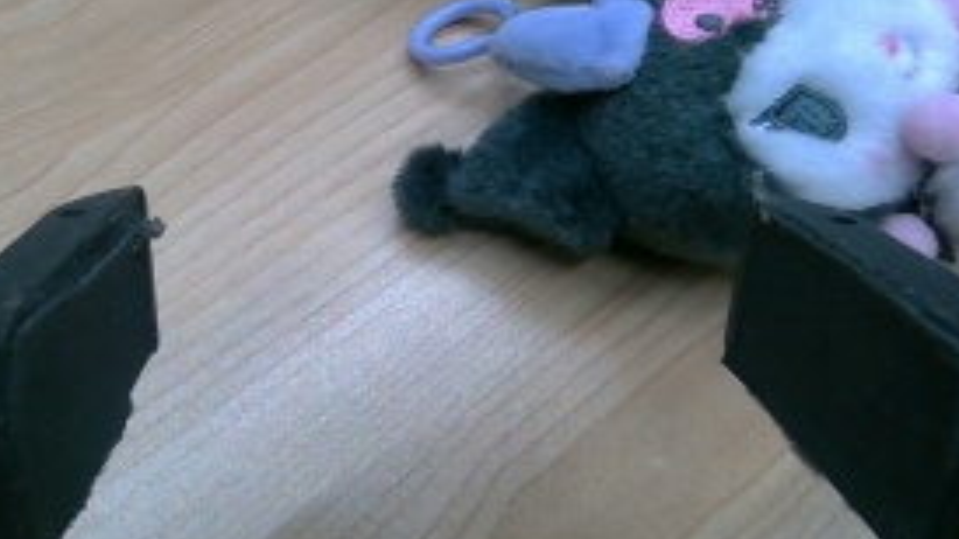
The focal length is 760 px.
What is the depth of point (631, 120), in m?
0.13
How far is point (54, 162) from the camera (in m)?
0.18
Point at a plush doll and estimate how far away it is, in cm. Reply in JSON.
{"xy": [768, 29], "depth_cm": 12.3}
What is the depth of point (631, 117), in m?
0.13
